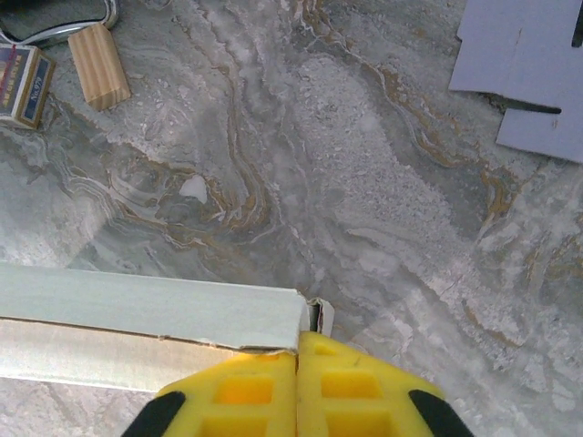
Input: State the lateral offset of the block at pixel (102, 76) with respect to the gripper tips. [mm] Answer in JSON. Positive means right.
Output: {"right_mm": -140}
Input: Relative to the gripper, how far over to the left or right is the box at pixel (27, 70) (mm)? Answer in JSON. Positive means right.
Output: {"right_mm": -199}
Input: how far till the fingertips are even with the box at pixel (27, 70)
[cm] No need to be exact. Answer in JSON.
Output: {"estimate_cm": 22}
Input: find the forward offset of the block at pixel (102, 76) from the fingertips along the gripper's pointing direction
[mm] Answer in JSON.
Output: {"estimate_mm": 209}
